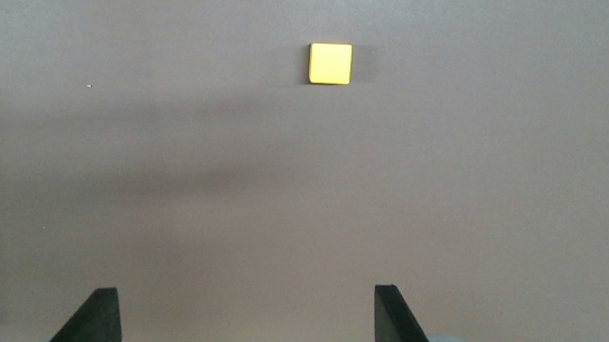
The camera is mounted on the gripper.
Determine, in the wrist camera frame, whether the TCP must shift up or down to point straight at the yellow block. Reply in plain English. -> To point straight at the yellow block, the robot's hand shifts in its camera picture up.
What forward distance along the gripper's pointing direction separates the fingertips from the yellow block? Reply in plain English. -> The along-axis distance from the fingertips to the yellow block works out to 40.7 centimetres.
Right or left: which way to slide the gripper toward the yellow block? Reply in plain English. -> From the hand's current position, the yellow block is to the right.
